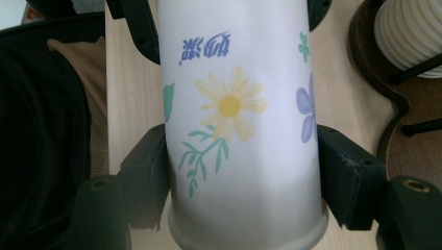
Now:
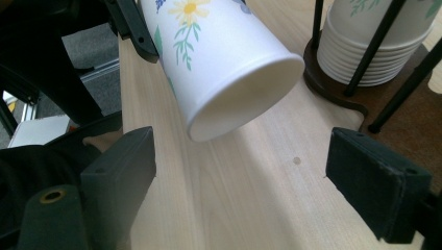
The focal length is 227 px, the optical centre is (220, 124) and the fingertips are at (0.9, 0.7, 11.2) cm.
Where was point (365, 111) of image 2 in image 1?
[404, 107]
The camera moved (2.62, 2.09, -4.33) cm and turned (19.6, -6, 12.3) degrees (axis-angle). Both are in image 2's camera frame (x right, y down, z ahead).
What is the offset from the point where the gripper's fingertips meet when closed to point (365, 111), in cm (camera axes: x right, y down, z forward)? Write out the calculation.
Same point in image 1: (404, 107)
Lens distortion: small
Without the rotation = (404, 107) rotated by (-19.6, 6, -12.3) degrees = (447, 141)
Shift in x = 447 - 365 = 82 px
Pixels from centre = 447 - 220 = 227 px
Depth = (focal length × move right - pixels from centre × move ahead) / shift = (227 × 2.62 - 227 × (-4.33)) / 82 = (594.74 - (-982.91)) / 82 = 1577.65 / 82 = 19.2 cm
Right of the camera = (x - centre x) × depth / focal length = (365 - 220) × 19.2 / 227 = 12.3 cm
Down from the camera = (y - centre y) × depth / focal length = (111 - 124) × 19.2 / 227 = -1.1 cm
From the fingertips = (right, down, depth) - fingertips = (12.3, -1.1, 19.2) - (0.9, 0.7, 11.2) = (11.4, -1.8, 8.0) cm
Is that point where the fingertips would close? no
